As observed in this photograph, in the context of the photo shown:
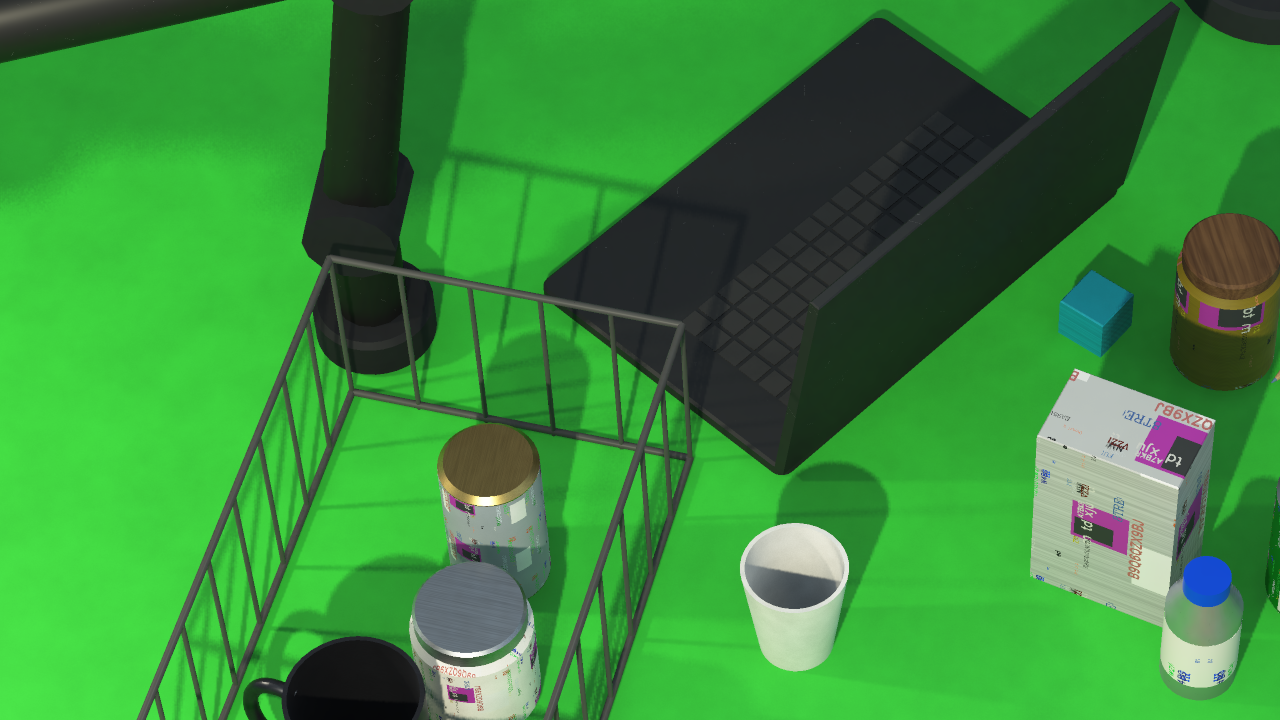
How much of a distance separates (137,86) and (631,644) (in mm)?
618

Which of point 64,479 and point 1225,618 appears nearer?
point 1225,618

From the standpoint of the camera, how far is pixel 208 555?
2.603 m

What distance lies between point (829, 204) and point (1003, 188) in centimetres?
22.6

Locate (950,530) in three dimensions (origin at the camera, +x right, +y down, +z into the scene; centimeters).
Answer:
(20.6, 11.3, 277.3)

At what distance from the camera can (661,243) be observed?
291.9 cm

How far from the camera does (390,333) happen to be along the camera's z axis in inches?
112.27

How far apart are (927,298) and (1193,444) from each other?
0.788ft

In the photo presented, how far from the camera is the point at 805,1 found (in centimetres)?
306.8

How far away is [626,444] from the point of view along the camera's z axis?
2821 millimetres

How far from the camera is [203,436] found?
9.348 feet

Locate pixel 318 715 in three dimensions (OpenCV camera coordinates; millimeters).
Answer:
(-204, 226, 2654)

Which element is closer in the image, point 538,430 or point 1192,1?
point 538,430

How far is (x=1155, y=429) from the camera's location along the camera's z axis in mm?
2623

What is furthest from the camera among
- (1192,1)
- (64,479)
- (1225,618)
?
(1192,1)

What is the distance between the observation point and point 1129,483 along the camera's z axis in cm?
261.5

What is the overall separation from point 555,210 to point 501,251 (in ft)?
0.171
